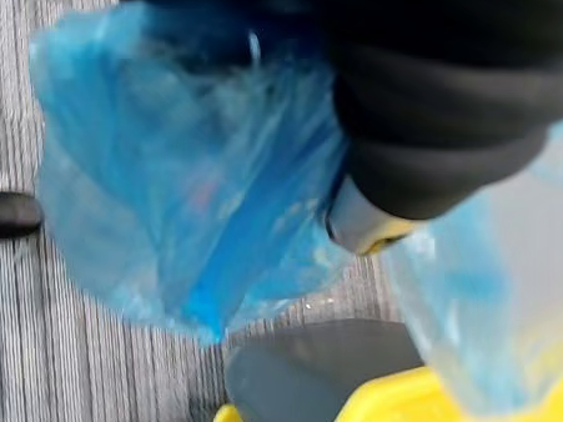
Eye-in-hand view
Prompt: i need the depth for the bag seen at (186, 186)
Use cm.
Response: Depth: 10.8 cm.

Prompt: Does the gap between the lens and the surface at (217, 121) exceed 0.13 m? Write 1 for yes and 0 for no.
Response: 0

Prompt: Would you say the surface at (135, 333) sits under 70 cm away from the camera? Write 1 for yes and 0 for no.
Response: 1

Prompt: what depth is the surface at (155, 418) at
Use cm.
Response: About 54.1 cm.

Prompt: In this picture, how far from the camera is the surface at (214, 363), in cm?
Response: Estimated at 57.5 cm.

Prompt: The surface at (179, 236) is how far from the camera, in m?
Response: Approximately 0.119 m.

